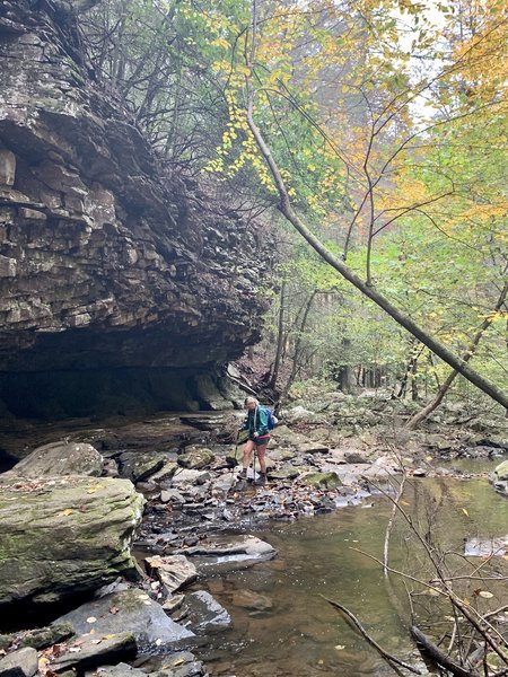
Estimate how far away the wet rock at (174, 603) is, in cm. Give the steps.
Endpoints: (164, 611), (184, 594)
True size ~ 28.2 cm
Size in the image = sqrt((184 - 164)**2 + (611 - 594)**2) = 26 px
Focal length ~ 460 px
Distance = focal length * true size / size in the image = 460 * 28.2 / 26 = 498.9 cm
